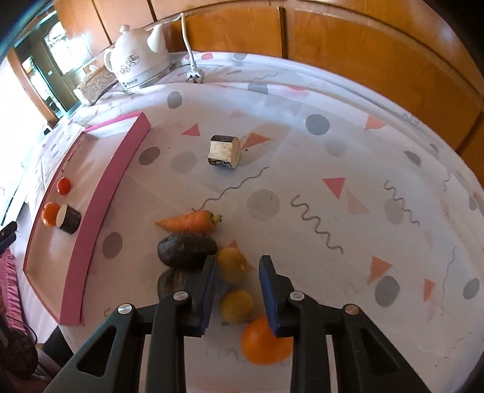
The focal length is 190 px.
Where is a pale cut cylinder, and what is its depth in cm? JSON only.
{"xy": [224, 153], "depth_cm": 17.2}
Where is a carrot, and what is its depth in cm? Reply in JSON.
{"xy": [190, 220], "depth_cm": 15.5}
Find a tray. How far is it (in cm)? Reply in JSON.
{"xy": [99, 193], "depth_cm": 16.9}
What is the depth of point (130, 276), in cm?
15.2
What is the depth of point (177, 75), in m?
0.33
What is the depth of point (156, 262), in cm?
15.7
